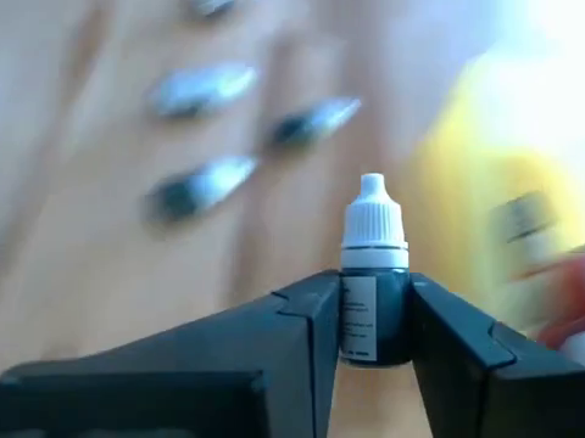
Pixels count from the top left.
<question>Check: the white-capped bottle at pixel (371, 274) nearer than 23 centimetres to camera?
A) No B) Yes</question>
<answer>B) Yes</answer>
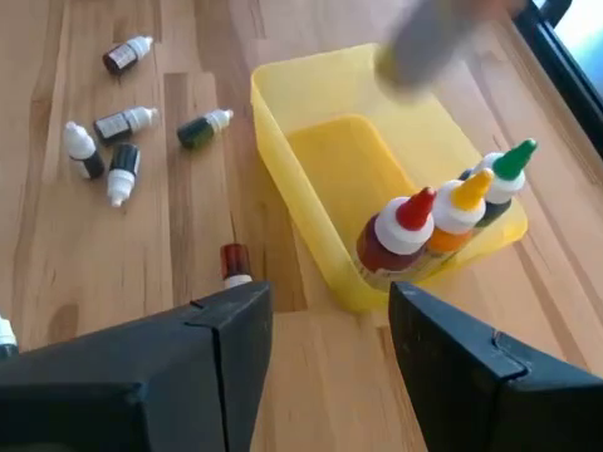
<question>Check: the tray at pixel (327, 150) nearer than 70 centimetres to camera?
A) Yes B) No</question>
<answer>A) Yes</answer>
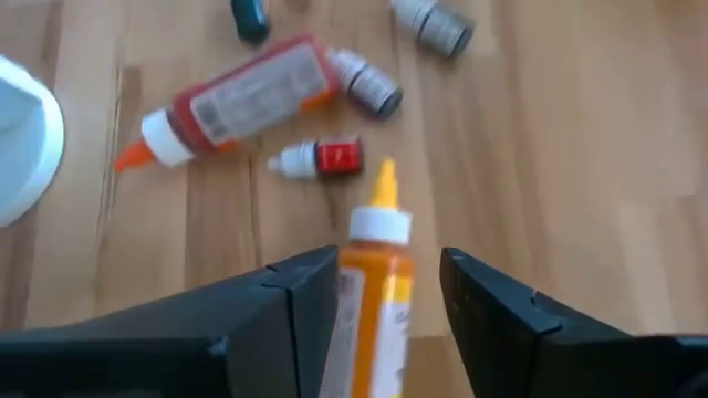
<question>Check: the orange tube at pixel (377, 290) nearer than 40 centimetres to camera?
A) No B) Yes</question>
<answer>B) Yes</answer>
